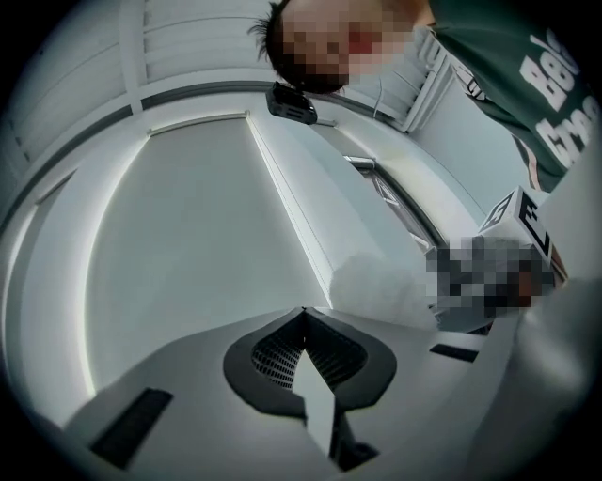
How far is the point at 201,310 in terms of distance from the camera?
24.9 cm

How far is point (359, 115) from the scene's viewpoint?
3.427 feet

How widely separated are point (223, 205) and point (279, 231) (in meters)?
0.20

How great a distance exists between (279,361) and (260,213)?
1.259ft

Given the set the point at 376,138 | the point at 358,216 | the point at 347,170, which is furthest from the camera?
the point at 376,138

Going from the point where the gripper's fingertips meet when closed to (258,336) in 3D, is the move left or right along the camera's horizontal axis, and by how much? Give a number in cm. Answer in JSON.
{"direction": "left", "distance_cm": 3.0}

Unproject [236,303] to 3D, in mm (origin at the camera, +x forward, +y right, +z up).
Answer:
(273, -138, -137)

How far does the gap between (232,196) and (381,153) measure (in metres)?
1.04

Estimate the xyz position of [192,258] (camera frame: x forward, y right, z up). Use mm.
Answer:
(298, -268, -46)

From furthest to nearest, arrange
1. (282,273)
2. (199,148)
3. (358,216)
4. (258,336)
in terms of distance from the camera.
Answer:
(199,148) → (282,273) → (358,216) → (258,336)

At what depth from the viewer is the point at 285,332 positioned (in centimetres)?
7.9

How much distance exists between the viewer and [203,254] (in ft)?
1.02

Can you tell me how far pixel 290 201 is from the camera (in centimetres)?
40.2

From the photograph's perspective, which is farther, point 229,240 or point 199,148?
point 199,148

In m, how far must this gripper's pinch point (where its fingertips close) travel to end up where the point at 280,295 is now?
0.21

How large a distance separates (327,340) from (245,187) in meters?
0.50

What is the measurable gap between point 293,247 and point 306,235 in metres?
0.05

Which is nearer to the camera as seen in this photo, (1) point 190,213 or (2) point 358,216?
(2) point 358,216

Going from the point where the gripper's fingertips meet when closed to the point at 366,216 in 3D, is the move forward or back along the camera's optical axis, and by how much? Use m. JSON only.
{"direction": "forward", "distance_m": 0.099}

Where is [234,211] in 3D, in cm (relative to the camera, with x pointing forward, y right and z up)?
(39.3, -19.7, 8.4)

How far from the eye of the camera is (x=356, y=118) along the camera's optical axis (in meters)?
0.93

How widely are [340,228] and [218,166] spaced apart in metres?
0.55

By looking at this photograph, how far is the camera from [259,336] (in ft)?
0.21

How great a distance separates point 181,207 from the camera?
0.37 meters

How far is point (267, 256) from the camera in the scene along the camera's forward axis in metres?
0.34

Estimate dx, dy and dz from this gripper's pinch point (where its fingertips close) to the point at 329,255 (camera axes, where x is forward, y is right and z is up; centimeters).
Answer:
(17.5, 5.0, 2.3)

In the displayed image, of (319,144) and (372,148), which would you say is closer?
(319,144)
